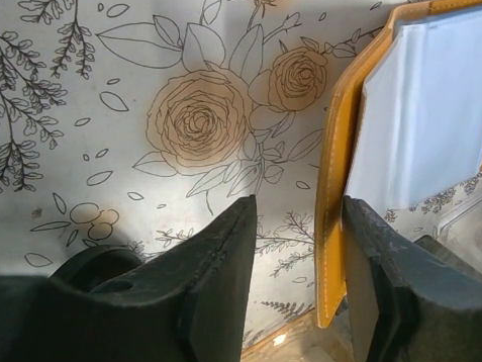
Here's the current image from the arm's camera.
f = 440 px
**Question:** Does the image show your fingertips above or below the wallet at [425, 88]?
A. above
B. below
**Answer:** B. below

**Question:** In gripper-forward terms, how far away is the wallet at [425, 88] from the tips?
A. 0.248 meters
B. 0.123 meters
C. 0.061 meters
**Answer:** C. 0.061 meters

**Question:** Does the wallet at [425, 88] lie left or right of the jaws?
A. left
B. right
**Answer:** B. right

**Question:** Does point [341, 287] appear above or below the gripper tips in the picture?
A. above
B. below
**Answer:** B. below

